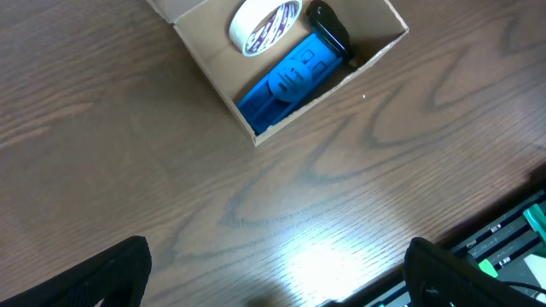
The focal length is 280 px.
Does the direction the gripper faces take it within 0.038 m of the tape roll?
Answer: no
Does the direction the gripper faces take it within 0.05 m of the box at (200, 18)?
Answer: no
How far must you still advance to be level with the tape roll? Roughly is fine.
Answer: 0.23 m in the pointing direction.
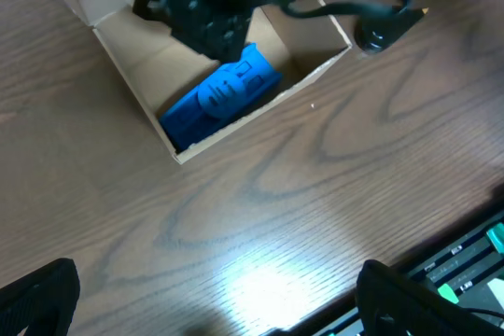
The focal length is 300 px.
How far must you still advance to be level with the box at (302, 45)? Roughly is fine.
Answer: 0.29 m in the pointing direction.
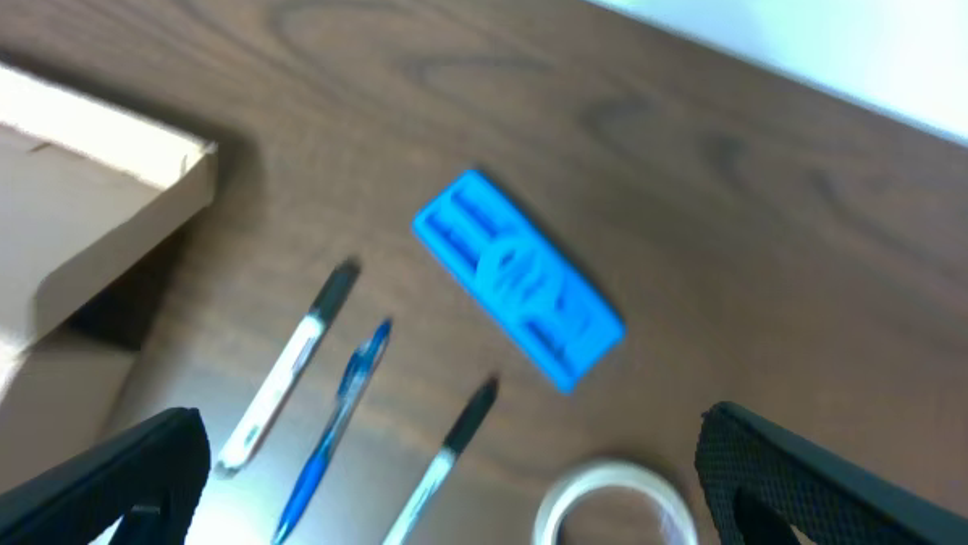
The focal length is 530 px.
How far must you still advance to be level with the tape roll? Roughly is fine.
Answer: 0.16 m in the pointing direction.
